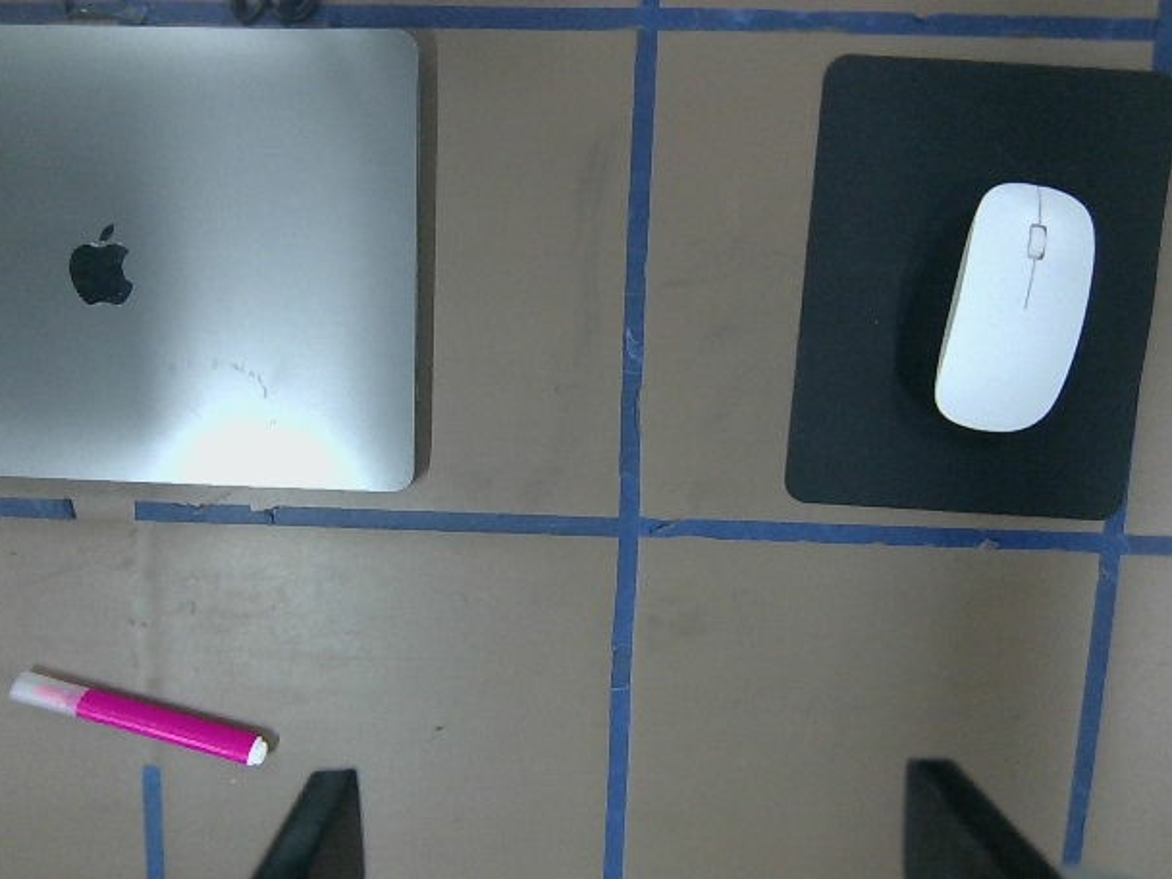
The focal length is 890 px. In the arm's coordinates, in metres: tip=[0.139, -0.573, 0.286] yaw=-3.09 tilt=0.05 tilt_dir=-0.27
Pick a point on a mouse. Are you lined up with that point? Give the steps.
Mouse: at (1030, 249)
Going straight down, the gripper lands at: (612, 533)
Gap right in the picture ≈ 0.189 m
Gap up in the picture ≈ 0.130 m
Picture right, in the arm's axes = (cos(yaw), sin(yaw)) = (cos(-3.09), sin(-3.09)) = (-0.999, -0.052)
Picture up, in the arm's axes = (-sin(yaw), cos(yaw)) = (0.052, -0.999)
Move = gap right · picture right + gap up · picture up = 0.189 · (-0.999, -0.052) + 0.130 · (0.052, -0.999) = (-0.182, -0.140) m
Target = tip + move = (0.139, -0.573) + (-0.182, -0.140) = (-0.043, -0.713) m
Length of the move = √((-0.182)² + (-0.140)²) = 0.230 m
Lined up (within 0.02 m)? 0.230 ≥ 0.02, so no
